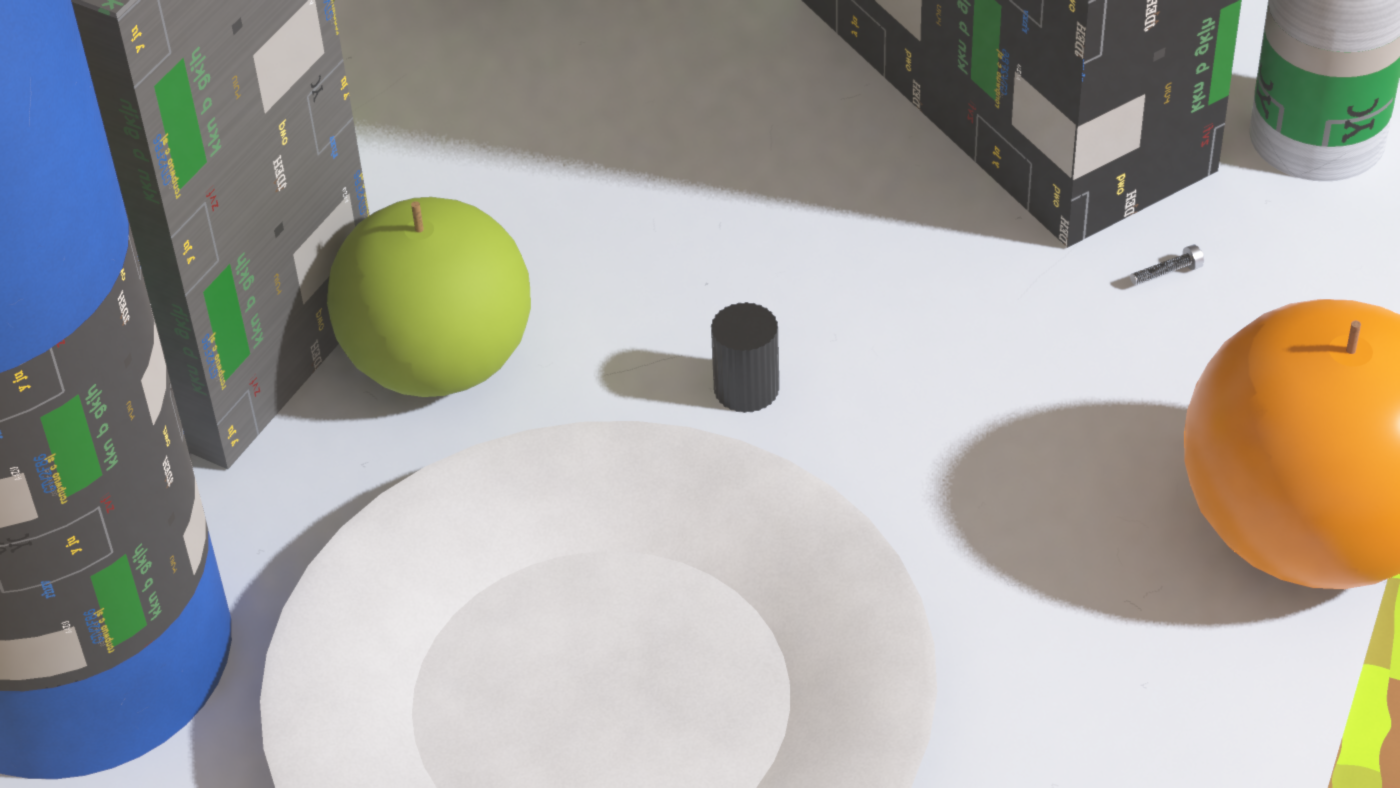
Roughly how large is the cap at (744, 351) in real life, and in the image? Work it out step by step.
Real size ~ 3.2 cm
Opposite edges: (744, 303), (746, 411)
Apparent size = sqrt((746 - 744)**2 + (411 - 303)**2) = 108 px
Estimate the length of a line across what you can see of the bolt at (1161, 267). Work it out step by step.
Real size ~ 2.4 cm
Opposite edges: (1130, 278), (1202, 254)
Apparent size = sqrt((1202 - 1130)**2 + (278 - 254)**2) = 76 px
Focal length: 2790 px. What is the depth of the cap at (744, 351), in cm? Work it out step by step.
Depth = focal length * real size / apparent size = 2790 * 3.2 / 108 = 82.7 cm
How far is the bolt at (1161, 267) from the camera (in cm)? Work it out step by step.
Depth = focal length * real size / apparent size = 2790 * 2.4 / 76 = 88.1 cm
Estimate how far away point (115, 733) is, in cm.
74.3
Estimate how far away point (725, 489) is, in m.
0.794
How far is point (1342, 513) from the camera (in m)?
0.730
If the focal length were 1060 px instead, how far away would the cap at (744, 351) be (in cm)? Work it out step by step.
Depth = focal length * real size / apparent size = 1060 * 3.2 / 108 = 31.4 cm
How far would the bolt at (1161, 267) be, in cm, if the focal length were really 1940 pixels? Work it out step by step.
Depth = focal length * real size / apparent size = 1940 * 2.4 / 76 = 61.3 cm
